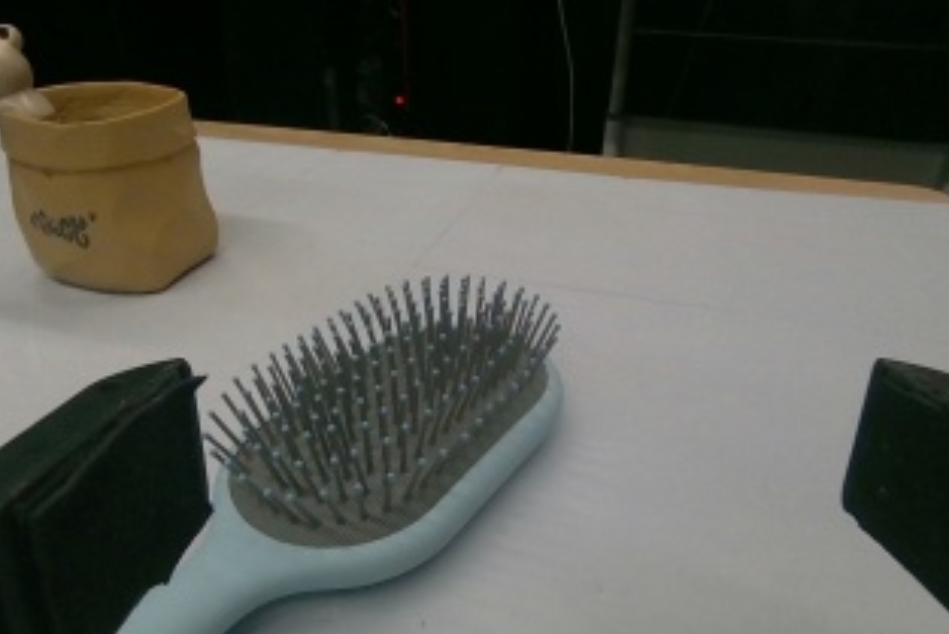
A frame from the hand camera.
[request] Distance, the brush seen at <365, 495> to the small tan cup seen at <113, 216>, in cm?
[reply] 19.1 cm.
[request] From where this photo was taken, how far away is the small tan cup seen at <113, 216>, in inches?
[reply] 10.8 in.
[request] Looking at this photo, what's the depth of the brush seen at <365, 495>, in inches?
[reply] 6.3 in.
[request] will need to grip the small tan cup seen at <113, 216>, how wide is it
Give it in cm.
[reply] 8.0 cm.
